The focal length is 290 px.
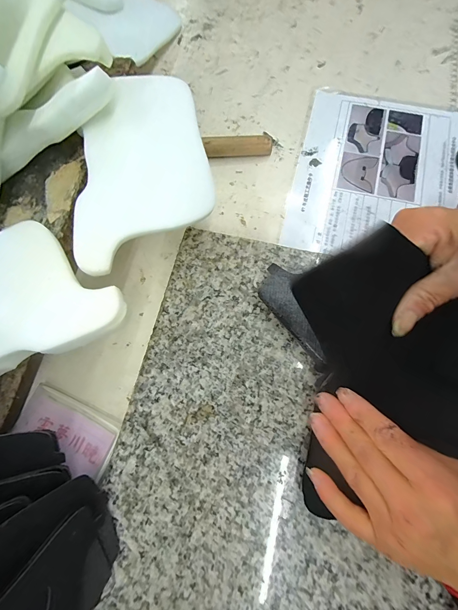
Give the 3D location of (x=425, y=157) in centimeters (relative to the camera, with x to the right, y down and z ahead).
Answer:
(22.5, -17.0, 33.5)

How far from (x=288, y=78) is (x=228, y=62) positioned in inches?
3.32

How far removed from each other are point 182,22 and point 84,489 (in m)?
0.578

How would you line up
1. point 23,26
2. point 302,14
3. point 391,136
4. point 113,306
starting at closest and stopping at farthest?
1. point 113,306
2. point 23,26
3. point 391,136
4. point 302,14

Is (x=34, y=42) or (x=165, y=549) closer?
(x=165, y=549)

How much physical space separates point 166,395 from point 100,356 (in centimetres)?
8.8

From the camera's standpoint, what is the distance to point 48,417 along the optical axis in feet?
0.842

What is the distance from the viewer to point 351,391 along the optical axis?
215 mm

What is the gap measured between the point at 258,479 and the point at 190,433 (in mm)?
66

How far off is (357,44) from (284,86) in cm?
11.8

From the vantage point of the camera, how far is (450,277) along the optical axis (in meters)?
0.187

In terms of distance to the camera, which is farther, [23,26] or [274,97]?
[274,97]

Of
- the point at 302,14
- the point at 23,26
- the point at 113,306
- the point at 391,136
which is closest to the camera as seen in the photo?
the point at 113,306

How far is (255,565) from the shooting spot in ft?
0.718

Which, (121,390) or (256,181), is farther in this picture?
(256,181)

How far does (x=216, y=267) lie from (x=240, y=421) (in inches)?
5.63

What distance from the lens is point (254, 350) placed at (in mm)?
264

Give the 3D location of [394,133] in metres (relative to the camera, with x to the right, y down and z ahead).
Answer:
(0.195, -0.201, 0.343)

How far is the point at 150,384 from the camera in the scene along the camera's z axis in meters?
0.259

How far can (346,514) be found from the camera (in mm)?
193

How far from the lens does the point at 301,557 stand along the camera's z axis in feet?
0.714

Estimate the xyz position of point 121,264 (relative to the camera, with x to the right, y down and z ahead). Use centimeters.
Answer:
(-11.7, -4.4, 31.8)

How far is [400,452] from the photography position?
183 mm
